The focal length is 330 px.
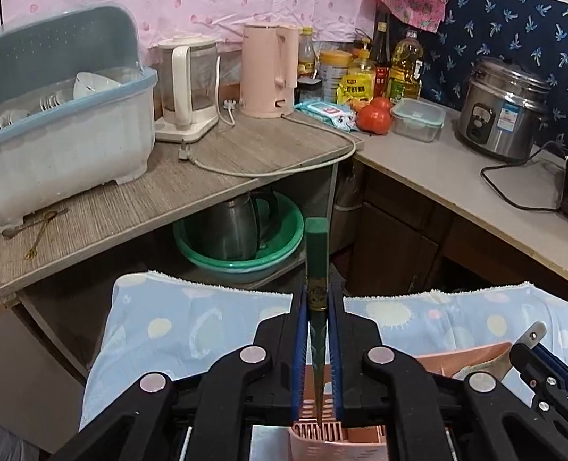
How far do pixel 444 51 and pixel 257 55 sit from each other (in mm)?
749

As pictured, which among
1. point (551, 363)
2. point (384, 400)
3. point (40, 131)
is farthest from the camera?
point (40, 131)

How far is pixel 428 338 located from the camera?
0.370m

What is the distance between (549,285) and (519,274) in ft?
0.283

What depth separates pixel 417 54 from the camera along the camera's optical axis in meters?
0.851

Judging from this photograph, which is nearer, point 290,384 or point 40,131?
point 290,384

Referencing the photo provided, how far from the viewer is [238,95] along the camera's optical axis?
0.870 m

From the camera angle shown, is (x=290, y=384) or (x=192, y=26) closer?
(x=290, y=384)

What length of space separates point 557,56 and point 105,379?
130.7 centimetres

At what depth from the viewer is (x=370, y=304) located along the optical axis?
43.2cm

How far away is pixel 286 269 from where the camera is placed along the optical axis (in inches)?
33.29

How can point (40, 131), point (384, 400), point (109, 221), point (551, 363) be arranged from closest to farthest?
point (384, 400), point (551, 363), point (40, 131), point (109, 221)

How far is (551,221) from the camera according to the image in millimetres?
540

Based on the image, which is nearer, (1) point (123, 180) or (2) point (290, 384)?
(2) point (290, 384)

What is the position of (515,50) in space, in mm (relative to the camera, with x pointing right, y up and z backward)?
(742, 580, -746)

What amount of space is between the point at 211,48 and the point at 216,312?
22.30 inches

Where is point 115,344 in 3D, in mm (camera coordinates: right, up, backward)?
(-212, -144, -354)

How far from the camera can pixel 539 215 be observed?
0.556m

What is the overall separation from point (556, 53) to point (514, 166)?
425mm

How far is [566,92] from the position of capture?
67.1 cm

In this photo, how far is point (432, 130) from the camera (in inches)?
30.66

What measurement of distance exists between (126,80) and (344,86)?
24.21 inches

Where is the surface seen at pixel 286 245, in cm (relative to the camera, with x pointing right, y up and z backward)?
(0.7, -3.5, -78.3)
